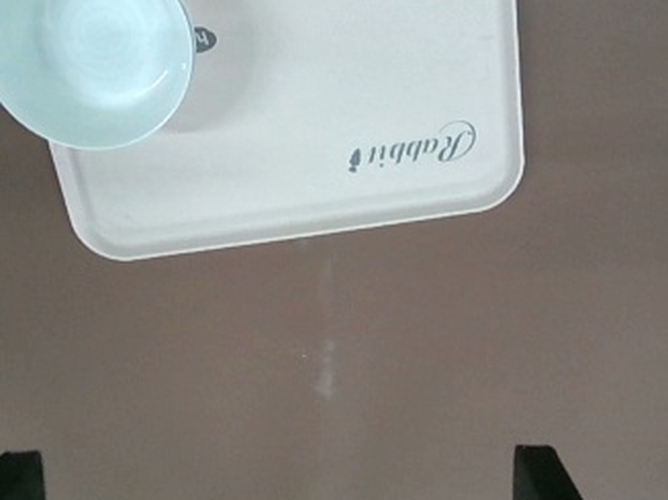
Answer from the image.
the surface at (37, 184) depth estimate (inches) = 20.8
3D distance between the surface at (411, 35) and the surface at (37, 184) (inches) = 10.5
the surface at (225, 368)–the surface at (548, 323) distance (inches) = 9.6
the surface at (411, 35) distance from lens (inches) = 19.3
